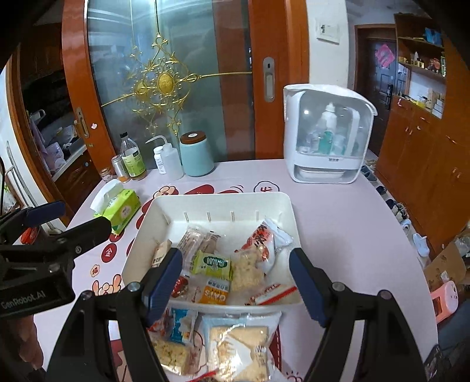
Longest side of the small green packet near <214, 266> — how long?
a) 10.5 cm
b) 6.8 cm
=> b
Work out how far the white tray near <232, 215> is from the small green packet near <214, 266>.
a) 23.2 cm
b) 36.2 cm
c) 14.9 cm
d) 56.3 cm
=> c
How wide does the hand have to open to take the small green packet near <214, 266>?
a) 4.2 cm
b) 2.5 cm
=> a
Tell me the distance from the camera to the white tray.
a) 71.7 cm
b) 198.2 cm
c) 119.2 cm
d) 43.1 cm
=> d
